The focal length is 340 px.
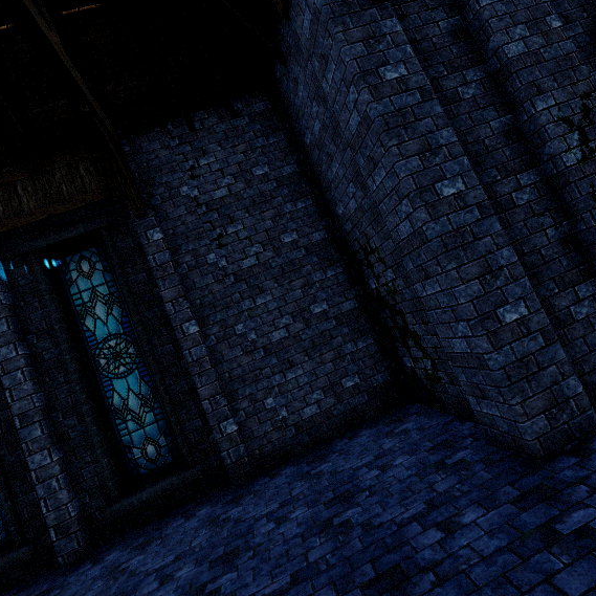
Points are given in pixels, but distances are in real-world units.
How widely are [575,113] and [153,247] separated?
6.63 m

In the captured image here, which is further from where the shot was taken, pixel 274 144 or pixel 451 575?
pixel 274 144

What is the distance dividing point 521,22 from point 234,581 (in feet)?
23.7

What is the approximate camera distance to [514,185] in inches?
163

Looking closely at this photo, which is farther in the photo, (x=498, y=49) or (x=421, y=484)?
(x=498, y=49)

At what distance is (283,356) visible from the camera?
6460 millimetres

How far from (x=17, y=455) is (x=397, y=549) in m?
6.50

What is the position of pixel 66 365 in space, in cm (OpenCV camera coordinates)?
(-431, 125, 613)

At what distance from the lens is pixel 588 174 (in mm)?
3959

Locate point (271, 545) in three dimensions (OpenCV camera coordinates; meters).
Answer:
(-0.31, 2.82, 3.84)

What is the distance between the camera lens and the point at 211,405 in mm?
6101

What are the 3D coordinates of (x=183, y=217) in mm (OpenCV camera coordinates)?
(-2284, -1607, 6597)

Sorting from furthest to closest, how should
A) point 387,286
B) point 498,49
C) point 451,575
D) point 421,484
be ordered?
1. point 387,286
2. point 498,49
3. point 421,484
4. point 451,575

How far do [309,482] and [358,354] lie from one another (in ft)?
8.32

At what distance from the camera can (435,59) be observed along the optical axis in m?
4.28

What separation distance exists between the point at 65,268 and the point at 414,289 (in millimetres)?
6585

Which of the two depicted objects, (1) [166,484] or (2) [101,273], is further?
(2) [101,273]

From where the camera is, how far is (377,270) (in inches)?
231

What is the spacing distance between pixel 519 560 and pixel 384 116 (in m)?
4.15

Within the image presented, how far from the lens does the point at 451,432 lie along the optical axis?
4.75m

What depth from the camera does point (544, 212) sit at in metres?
4.15

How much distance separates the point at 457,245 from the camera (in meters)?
3.62

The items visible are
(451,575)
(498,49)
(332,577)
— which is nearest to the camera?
(451,575)
